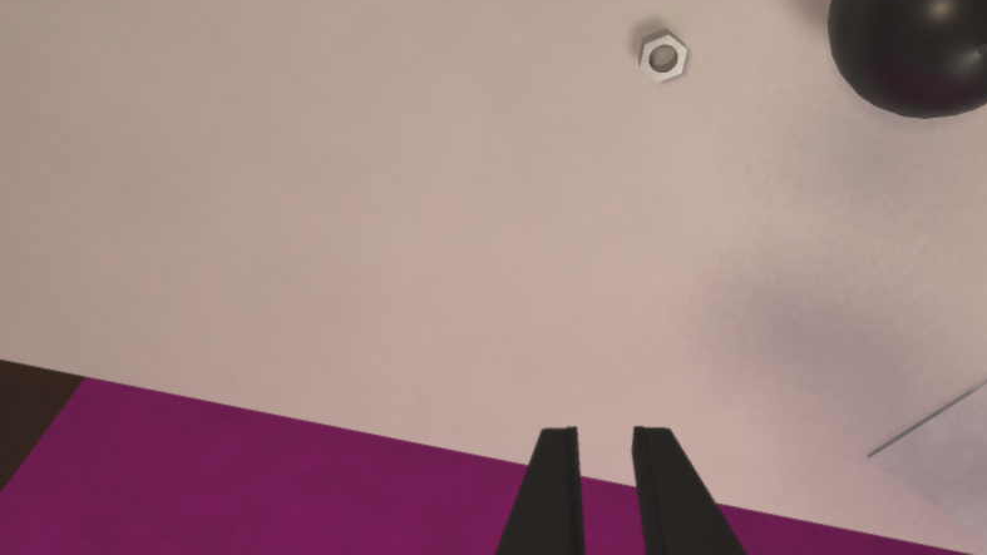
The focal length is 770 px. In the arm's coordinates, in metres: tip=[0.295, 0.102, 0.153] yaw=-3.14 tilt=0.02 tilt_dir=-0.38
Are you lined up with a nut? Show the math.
Nut: at (672, 64)
Where the gripper would land: (569, 19)
Error right in the image ≈ 0.039 m
Error up in the image ≈ -0.016 m
Image right, in the arm's axes = (cos(yaw), sin(yaw)) = (cos(-3.14), sin(-3.14)) = (-1.000, -0.002)
Image up, in the arm's axes = (-sin(yaw), cos(yaw)) = (0.002, -1.000)
Move = error right × image right + error up × image up = 0.039 × (-1.000, -0.002) + (-0.016) × (0.002, -1.000) = (-0.039, 0.016) m
New position = tip + move = (0.295, 0.102) + (-0.039, 0.016) = (0.256, 0.118) m
Distance to move = √((-0.039)² + 0.016²) = 0.042 m
Lined up (within 0.02 m)? 0.042 ≥ 0.02, so no
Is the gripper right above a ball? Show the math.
Ball: at (941, 28)
Where the gripper would land: (569, 19)
Error right in the image ≈ 0.107 m
Error up in the image ≈ 0.016 m
Image right, in the arm's axes = (cos(yaw), sin(yaw)) = (cos(-3.14), sin(-3.14)) = (-1.000, -0.002)
Image up, in the arm's axes = (-sin(yaw), cos(yaw)) = (0.002, -1.000)
Move = error right × image right + error up × image up = 0.107 × (-1.000, -0.002) + 0.016 × (0.002, -1.000) = (-0.107, -0.016) m
New position = tip + move = (0.295, 0.102) + (-0.107, -0.016) = (0.188, 0.086) m
Distance to move = √((-0.107)² + (-0.016)²) = 0.108 m
Lined up (within 0.02 m)? 0.108 ≥ 0.02, so no
